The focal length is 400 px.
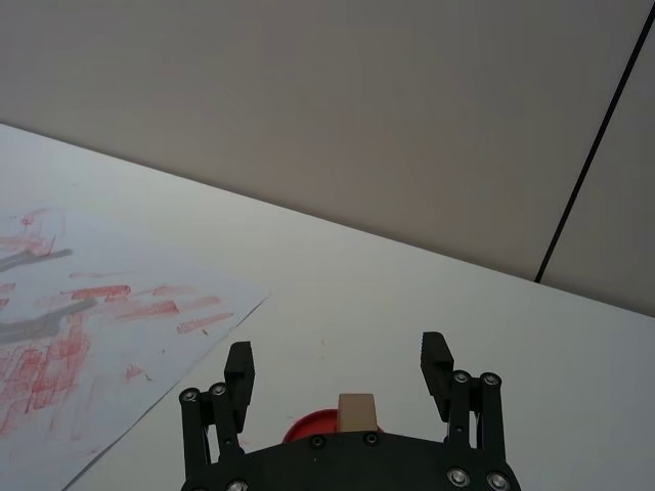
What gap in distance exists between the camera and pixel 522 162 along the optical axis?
34.4 cm

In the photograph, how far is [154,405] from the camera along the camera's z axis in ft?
0.805

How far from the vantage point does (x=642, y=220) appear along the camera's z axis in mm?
325

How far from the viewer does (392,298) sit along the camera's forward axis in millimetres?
355

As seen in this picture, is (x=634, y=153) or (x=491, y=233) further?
(x=491, y=233)

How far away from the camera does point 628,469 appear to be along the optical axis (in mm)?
238

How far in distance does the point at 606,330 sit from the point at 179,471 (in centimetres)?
33.9

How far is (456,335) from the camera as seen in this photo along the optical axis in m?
0.323

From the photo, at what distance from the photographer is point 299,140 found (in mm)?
430

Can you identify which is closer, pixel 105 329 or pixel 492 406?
pixel 492 406

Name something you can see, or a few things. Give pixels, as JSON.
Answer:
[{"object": "stamp", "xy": [357, 412]}]

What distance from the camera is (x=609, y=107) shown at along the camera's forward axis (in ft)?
0.984

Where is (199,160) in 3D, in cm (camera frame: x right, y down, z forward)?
(-15.8, -10.7, 50.2)

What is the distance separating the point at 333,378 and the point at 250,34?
1.094 ft

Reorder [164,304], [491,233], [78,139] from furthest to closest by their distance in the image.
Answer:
[78,139] > [491,233] > [164,304]

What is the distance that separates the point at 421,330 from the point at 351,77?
0.237 metres

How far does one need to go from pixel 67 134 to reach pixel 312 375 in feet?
1.798

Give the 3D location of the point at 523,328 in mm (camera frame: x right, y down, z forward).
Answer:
(164, 69, 332)
